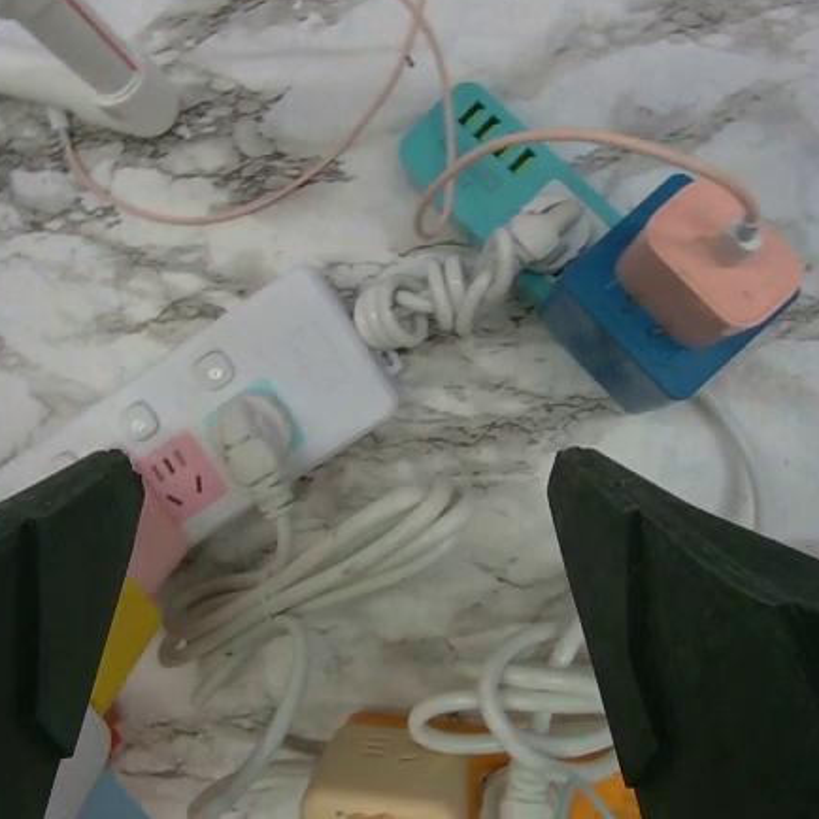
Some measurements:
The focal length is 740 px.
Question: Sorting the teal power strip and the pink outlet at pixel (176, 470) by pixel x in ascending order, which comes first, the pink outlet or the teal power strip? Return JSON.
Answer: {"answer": "the pink outlet"}

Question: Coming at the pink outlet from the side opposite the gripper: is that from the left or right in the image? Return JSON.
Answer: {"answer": "left"}

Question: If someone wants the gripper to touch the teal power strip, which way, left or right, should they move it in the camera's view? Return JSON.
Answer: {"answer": "right"}

